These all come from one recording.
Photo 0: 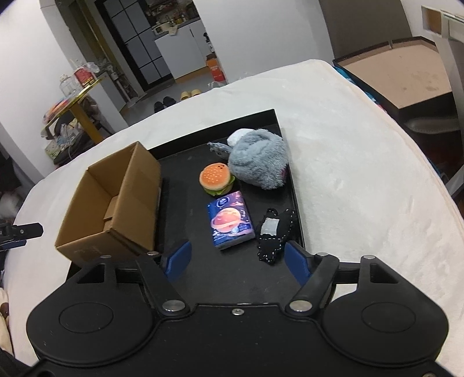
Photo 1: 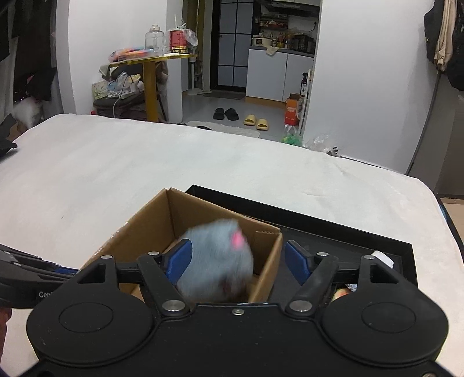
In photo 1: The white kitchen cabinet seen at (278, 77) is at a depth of 212.4 centimetres.
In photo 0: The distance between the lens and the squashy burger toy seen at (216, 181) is 28.6 centimetres.
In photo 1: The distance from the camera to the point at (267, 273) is 16.3 centimetres.
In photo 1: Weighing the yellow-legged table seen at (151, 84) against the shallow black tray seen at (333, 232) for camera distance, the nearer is the shallow black tray.
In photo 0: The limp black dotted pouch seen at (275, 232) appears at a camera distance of 21.3 centimetres.
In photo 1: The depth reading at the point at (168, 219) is 25.4 centimetres.
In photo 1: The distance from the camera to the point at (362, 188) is 42.3 centimetres.
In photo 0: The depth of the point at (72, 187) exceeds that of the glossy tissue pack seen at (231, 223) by 34.1 centimetres.
